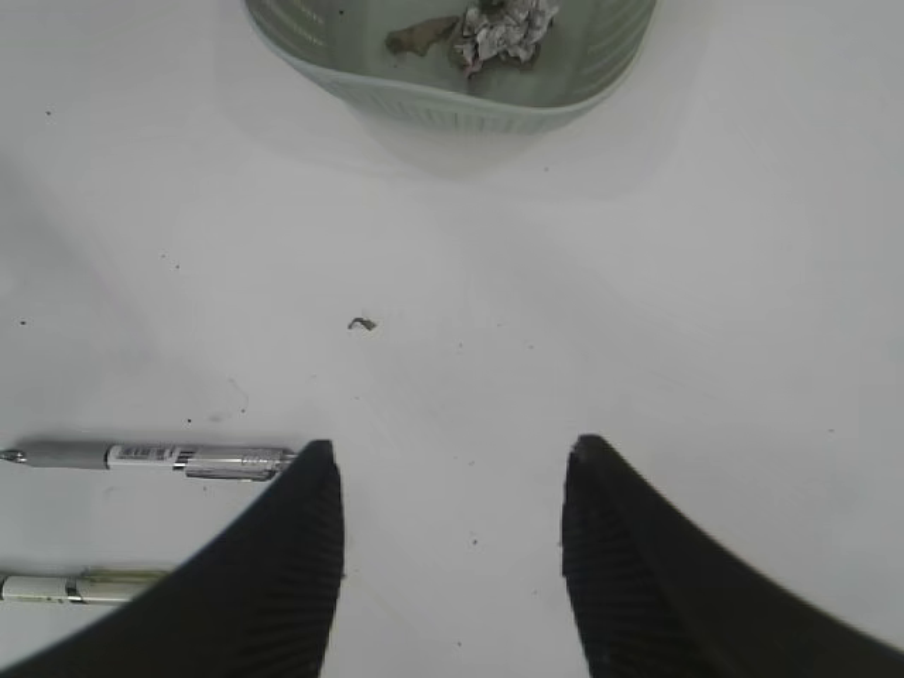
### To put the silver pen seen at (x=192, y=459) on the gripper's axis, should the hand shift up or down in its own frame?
down

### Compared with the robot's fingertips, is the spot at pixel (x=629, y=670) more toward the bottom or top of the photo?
bottom

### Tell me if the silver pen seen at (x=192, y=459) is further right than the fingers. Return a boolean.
false

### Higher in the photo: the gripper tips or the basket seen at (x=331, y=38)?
the basket seen at (x=331, y=38)

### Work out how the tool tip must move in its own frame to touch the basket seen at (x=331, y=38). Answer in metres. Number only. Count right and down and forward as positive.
(-0.051, -0.054, 0.261)

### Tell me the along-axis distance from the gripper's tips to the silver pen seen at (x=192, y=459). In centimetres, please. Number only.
18.0

